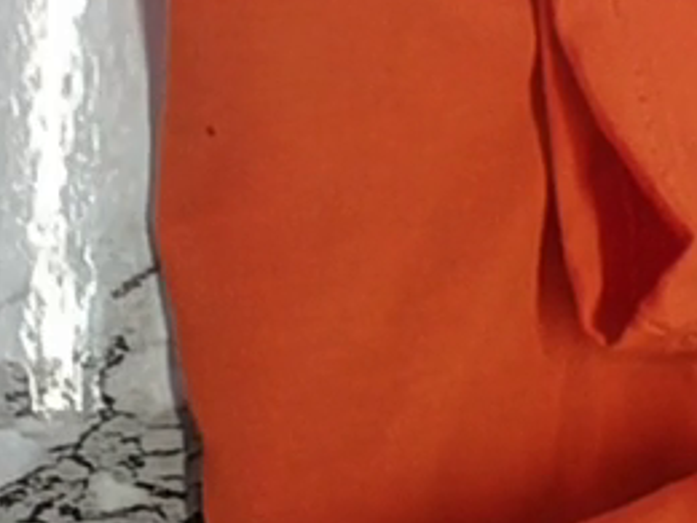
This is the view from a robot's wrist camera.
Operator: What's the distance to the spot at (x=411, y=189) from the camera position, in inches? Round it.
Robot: 5 inches
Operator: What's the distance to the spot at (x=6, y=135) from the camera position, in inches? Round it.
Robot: 4 inches
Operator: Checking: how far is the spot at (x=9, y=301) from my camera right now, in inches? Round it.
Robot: 4 inches
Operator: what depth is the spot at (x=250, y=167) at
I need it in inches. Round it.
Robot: 4 inches
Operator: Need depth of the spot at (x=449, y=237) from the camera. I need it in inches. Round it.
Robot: 5 inches
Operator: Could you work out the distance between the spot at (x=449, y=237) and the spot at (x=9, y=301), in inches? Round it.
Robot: 2 inches
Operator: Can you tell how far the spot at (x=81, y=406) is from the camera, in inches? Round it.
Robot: 4 inches
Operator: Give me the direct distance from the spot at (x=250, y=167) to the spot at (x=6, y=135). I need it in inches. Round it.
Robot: 1 inch
